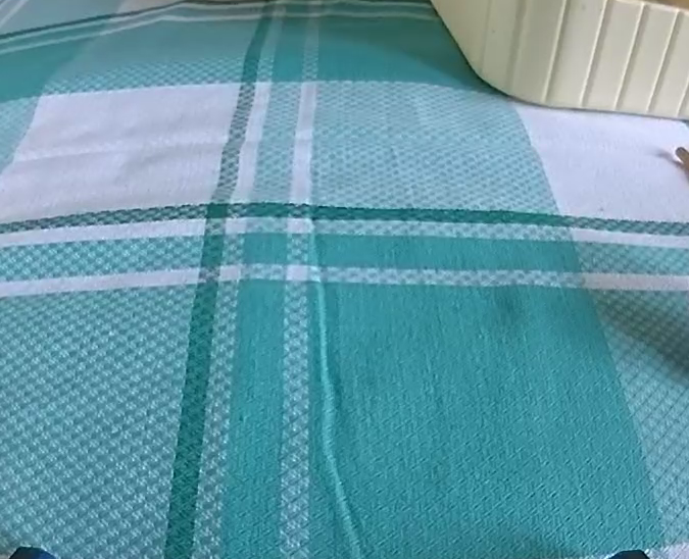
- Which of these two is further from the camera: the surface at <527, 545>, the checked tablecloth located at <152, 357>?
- the checked tablecloth located at <152, 357>
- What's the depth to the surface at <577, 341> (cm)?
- approximately 14.2cm
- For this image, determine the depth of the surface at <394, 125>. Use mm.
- approximately 203mm
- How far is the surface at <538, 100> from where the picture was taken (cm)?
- approximately 21.7cm
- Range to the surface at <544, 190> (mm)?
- approximately 183mm
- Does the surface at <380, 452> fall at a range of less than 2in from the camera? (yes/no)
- no
